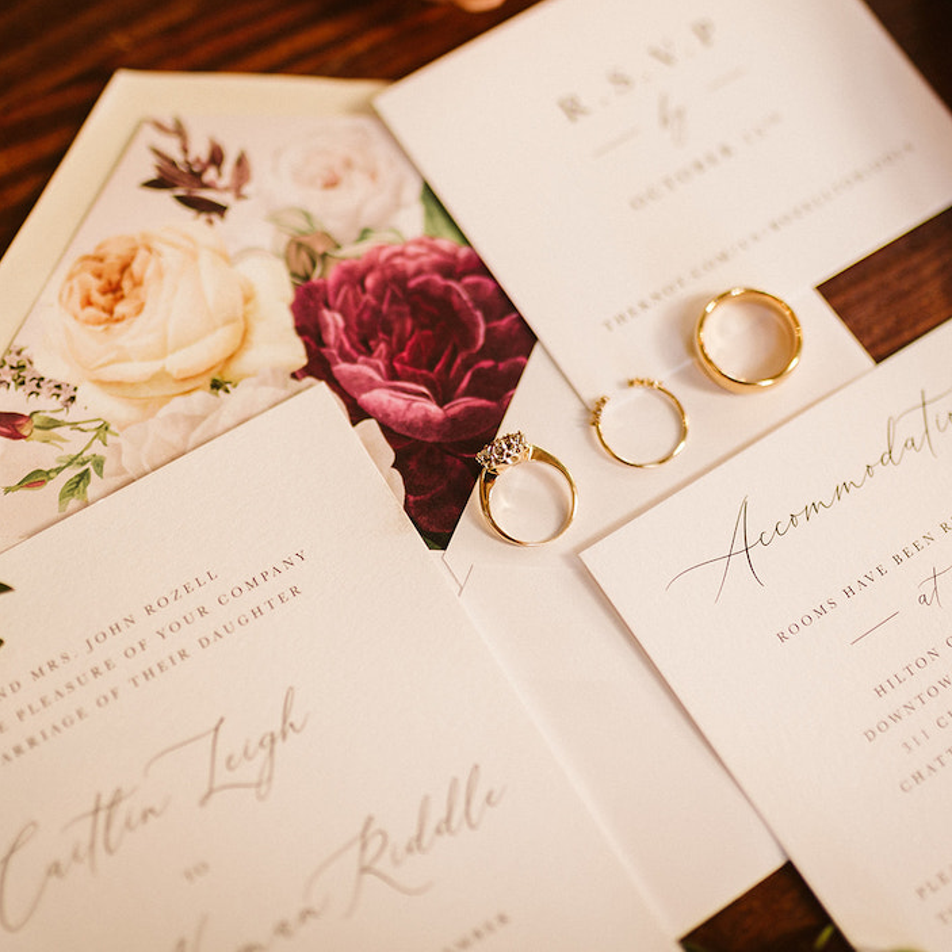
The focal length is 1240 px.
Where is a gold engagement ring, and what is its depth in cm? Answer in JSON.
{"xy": [511, 458], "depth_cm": 22.1}
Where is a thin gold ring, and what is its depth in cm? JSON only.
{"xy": [771, 308], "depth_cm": 23.5}
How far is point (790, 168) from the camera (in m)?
0.244
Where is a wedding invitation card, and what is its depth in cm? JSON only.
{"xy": [681, 138], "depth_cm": 24.6}
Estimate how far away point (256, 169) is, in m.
0.244
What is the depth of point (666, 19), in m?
0.254
